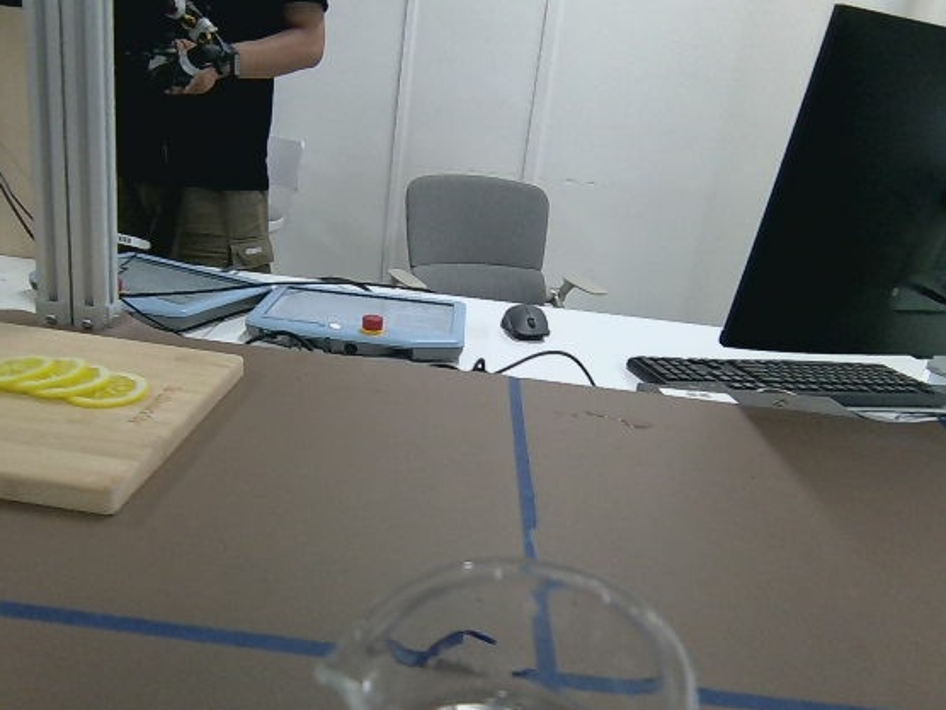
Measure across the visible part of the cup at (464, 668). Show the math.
Actual size ≈ 17.3 cm
Edges: (317, 668), (691, 668)
Size in the image = 691 - 317 = 374 px
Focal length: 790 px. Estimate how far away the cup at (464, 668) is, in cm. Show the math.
Distance from the camera = focal length · actual size / size in the image = 790 · 17.3 / 374 = 36.5 cm
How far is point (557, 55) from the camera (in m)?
2.414
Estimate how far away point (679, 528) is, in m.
0.499
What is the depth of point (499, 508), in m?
0.497
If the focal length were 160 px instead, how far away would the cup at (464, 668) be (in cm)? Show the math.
Distance from the camera = focal length · actual size / size in the image = 160 · 17.3 / 374 = 7.4 cm
